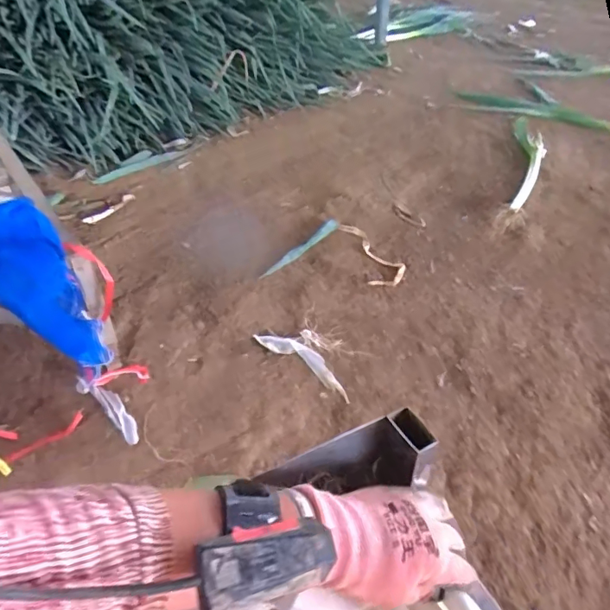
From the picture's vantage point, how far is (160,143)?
1517mm

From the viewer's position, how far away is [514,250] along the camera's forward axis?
1.123 m

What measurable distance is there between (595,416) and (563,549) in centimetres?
24.3

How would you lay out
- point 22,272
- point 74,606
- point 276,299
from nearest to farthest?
point 74,606, point 22,272, point 276,299

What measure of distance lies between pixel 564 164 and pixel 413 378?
3.105 ft

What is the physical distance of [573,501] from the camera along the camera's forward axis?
688 millimetres

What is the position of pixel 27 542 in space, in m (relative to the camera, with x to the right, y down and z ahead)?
(-0.129, 0.110, 0.223)

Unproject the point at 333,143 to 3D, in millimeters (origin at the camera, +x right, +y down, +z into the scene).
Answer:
(82, -471, 1409)

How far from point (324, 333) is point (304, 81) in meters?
1.140

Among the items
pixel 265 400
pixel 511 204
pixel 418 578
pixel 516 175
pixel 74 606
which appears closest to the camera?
pixel 74 606

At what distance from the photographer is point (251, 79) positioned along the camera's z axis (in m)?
1.526

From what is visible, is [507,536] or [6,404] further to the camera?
[6,404]

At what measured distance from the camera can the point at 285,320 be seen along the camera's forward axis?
0.977 meters

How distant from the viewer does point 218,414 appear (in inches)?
29.32

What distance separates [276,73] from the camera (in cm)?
160.8

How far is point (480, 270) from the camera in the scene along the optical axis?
3.523ft

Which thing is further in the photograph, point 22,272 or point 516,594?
point 22,272

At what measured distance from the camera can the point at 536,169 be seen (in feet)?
4.323

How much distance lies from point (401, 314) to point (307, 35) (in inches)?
42.84

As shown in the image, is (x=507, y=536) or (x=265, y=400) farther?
(x=265, y=400)

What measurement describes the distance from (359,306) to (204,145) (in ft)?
2.567

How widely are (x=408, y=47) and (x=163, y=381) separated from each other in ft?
6.386

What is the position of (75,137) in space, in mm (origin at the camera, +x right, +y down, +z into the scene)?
(-668, -487, 1403)
